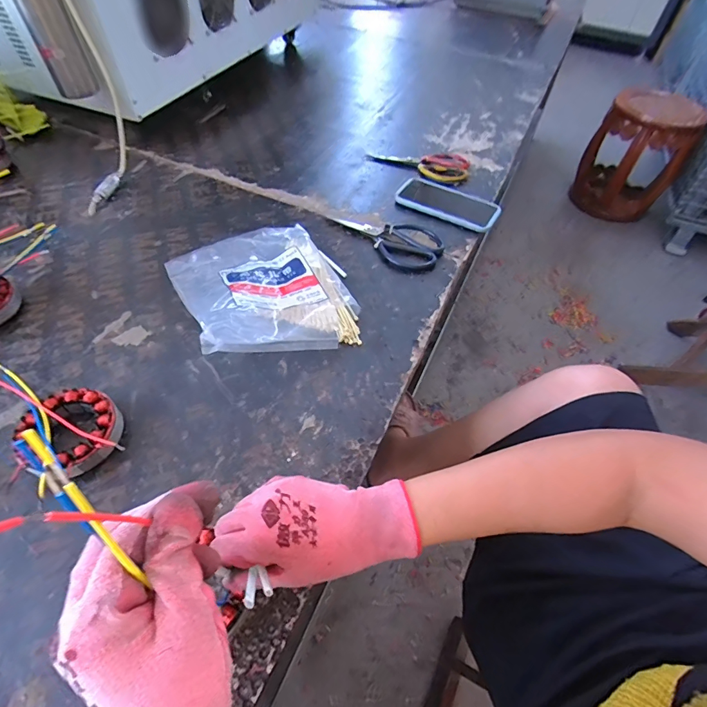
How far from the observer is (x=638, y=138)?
135.2cm

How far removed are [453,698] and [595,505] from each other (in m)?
0.65

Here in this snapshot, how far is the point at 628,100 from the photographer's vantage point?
1330 mm

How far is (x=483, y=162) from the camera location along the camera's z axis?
0.77 m

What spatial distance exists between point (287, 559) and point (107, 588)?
120mm

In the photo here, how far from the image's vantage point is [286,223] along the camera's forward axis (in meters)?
0.64

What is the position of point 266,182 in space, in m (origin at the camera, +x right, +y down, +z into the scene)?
(-0.153, -0.300, 0.699)

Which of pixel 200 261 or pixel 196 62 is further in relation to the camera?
pixel 196 62

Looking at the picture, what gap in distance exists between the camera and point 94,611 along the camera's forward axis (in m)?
0.17

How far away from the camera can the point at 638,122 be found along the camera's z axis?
130.0 cm

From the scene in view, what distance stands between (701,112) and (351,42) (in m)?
1.14

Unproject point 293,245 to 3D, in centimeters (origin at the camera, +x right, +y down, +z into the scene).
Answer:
(-8.8, -15.8, 58.5)

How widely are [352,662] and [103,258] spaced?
0.82m

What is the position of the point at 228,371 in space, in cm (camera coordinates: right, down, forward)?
(-14.5, 2.1, 46.3)

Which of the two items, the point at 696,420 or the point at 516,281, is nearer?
the point at 696,420

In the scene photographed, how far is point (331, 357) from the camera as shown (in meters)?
0.48

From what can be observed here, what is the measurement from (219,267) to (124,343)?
157mm

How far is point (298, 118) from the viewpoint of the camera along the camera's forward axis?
87.0 cm

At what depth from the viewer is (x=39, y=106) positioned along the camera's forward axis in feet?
2.56

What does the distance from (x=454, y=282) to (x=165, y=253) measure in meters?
0.42

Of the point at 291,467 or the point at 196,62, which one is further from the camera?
the point at 196,62

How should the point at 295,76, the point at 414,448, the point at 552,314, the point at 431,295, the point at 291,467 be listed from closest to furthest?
the point at 291,467 < the point at 431,295 < the point at 414,448 < the point at 295,76 < the point at 552,314

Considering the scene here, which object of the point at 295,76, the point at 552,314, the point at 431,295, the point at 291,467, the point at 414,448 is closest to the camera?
the point at 291,467
